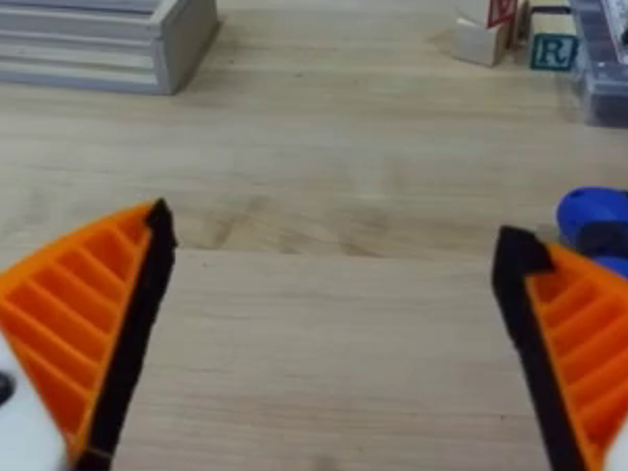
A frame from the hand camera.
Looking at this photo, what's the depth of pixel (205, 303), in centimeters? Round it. 38 centimetres
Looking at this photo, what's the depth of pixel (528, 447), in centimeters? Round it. 32 centimetres
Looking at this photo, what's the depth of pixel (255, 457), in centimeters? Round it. 32 centimetres
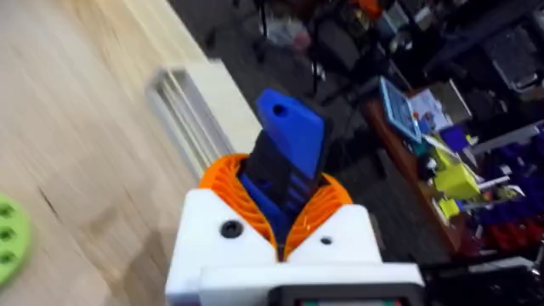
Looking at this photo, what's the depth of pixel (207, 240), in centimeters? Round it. 13 centimetres
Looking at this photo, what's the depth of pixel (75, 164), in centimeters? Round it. 31 centimetres
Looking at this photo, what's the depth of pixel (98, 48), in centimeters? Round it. 40 centimetres
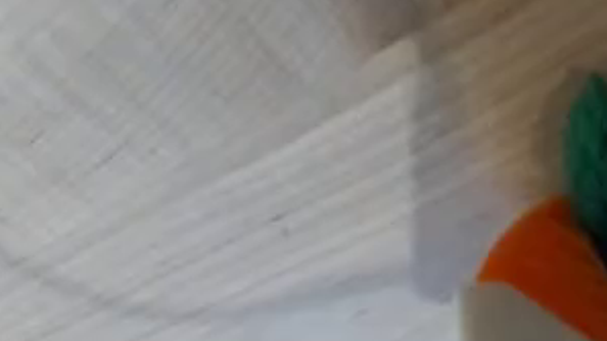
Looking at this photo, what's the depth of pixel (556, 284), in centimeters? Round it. 15 centimetres
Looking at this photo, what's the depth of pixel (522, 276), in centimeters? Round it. 16 centimetres
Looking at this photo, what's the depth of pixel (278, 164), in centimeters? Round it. 20 centimetres
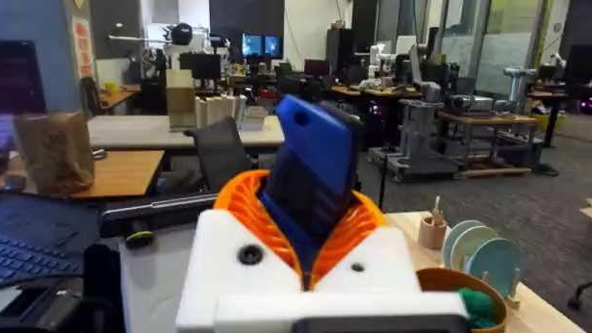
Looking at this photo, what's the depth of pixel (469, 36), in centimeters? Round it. 595 centimetres
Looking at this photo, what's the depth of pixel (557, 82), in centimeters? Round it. 637 centimetres
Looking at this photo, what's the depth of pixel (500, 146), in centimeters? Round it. 463 centimetres
